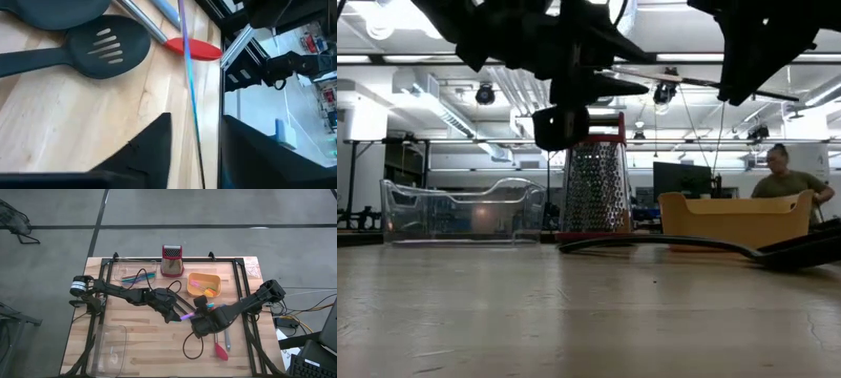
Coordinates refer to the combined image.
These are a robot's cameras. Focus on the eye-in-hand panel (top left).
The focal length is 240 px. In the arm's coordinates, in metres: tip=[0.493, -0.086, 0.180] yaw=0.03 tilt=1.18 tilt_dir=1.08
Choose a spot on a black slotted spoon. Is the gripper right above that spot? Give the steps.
Black slotted spoon: pixel (103, 51)
Where the gripper would land: (38, 173)
Error right in the picture: about 0.021 m
Error up in the picture: about 0.129 m
Picture right, in the arm's axes = (cos(yaw), sin(yaw)) = (cos(0.03), sin(0.03)) = (1.000, 0.030)
Picture up, in the arm's axes = (-sin(yaw), cos(yaw)) = (-0.030, 1.000)
Move = error right * picture right + error up * picture up = 0.021 * (1.000, 0.030) + 0.129 * (-0.030, 1.000) = (0.017, 0.130) m
New position = tip + move = (0.493, -0.086) + (0.017, 0.130) = (0.510, 0.044) m
Distance to move = sqrt(0.017^2 + 0.130^2) = 0.131 m
Lined up (within 0.02 m)? 0.131 >= 0.02, so no
